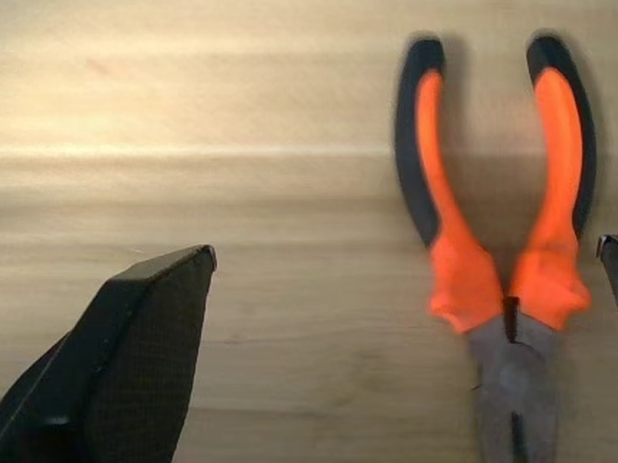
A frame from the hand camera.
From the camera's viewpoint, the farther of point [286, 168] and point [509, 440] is point [286, 168].
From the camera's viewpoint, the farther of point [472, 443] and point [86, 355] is point [472, 443].
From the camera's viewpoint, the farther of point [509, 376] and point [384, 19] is point [384, 19].
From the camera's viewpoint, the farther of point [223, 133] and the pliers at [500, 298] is point [223, 133].
